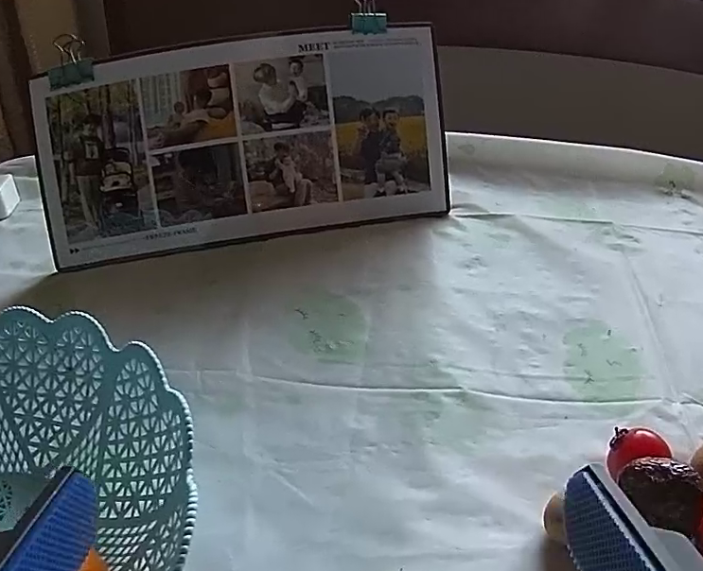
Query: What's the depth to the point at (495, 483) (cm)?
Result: Approximately 23.1 cm.
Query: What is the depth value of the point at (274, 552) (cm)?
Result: Looks like 20.6 cm.
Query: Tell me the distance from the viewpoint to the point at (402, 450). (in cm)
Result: The camera is 24.8 cm from the point at (402, 450).
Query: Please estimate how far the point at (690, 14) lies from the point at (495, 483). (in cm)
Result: Straight line: 73.7 cm.
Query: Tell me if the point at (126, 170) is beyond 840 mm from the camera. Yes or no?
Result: no
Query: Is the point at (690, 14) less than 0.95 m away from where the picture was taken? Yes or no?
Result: yes
